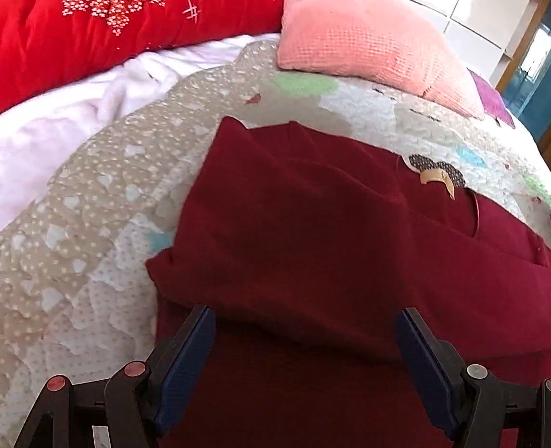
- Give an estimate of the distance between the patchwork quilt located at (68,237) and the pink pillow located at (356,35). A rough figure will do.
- 428 millimeters.
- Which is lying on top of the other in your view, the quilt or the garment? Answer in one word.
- Garment
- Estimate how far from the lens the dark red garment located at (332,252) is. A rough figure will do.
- 158 millimeters.
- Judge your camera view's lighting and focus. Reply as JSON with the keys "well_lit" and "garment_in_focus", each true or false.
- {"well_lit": true, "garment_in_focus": true}
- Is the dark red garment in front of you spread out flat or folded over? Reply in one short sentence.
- It is folded over on itself.
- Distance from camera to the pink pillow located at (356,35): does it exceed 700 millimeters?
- No.
